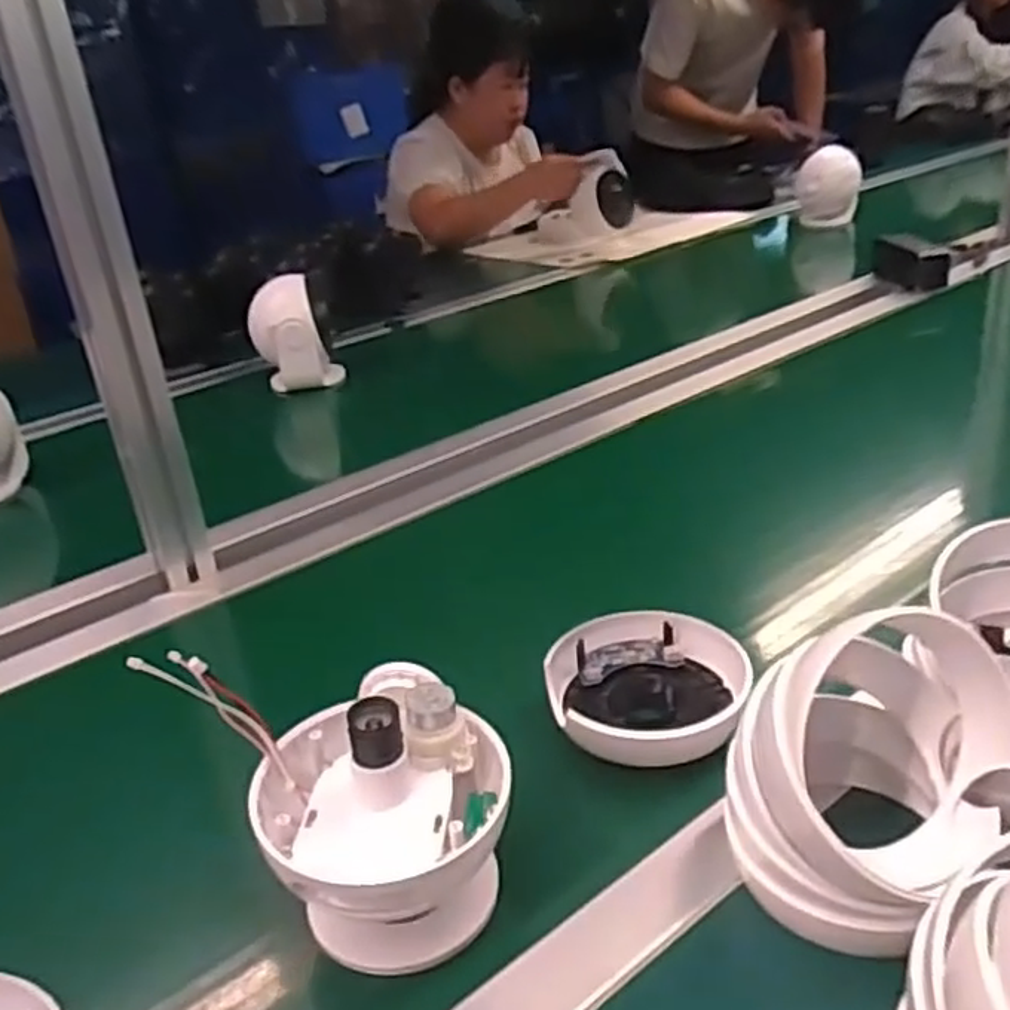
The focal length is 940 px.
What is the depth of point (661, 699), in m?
0.537
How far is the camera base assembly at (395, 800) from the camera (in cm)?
44.4
